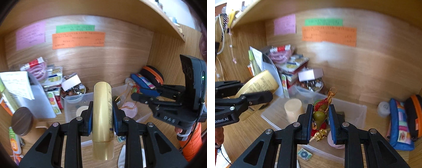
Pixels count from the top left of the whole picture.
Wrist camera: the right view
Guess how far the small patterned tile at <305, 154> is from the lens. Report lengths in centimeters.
Somewhere near 17.8 cm.

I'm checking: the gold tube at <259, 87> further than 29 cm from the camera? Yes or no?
No.

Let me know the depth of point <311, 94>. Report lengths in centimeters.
Its depth is about 29.9 cm.

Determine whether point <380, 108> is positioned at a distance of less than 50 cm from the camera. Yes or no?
Yes.

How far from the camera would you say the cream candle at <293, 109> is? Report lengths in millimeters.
It's 237 mm away.

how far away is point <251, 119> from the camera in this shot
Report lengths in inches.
I'd say 10.3 in.

